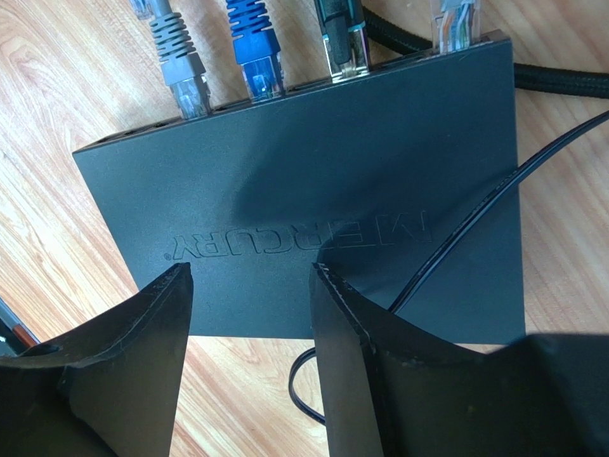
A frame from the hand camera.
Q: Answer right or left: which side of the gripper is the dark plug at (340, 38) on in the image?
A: right
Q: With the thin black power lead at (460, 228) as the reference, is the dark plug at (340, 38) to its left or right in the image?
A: left
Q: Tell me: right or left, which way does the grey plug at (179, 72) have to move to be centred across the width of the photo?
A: right
